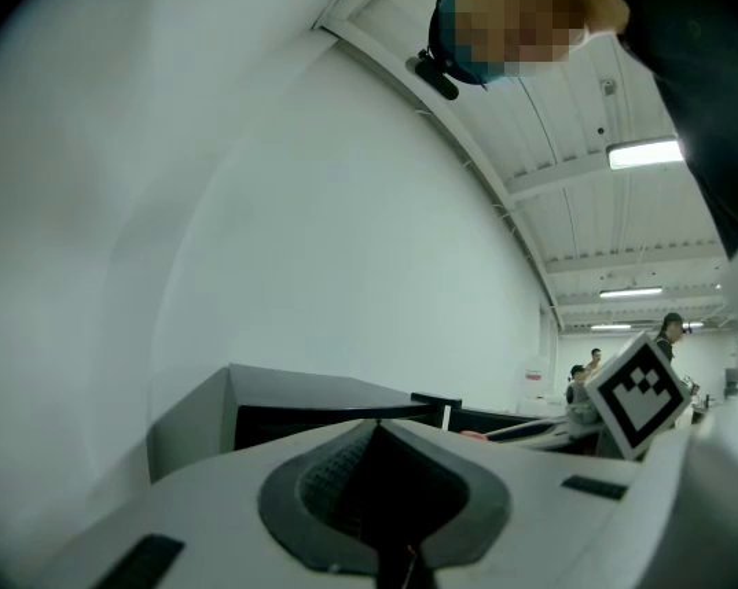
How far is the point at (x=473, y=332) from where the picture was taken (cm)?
~124.8 centimetres
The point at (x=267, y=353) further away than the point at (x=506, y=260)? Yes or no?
No
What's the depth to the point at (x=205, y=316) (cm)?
~41.3 centimetres
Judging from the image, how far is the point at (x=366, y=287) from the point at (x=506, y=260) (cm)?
~186.1 centimetres
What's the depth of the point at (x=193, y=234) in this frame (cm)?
~41.1 centimetres
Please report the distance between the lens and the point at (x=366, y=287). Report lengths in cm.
~75.7 centimetres
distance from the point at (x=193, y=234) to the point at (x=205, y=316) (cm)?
~20.3 centimetres
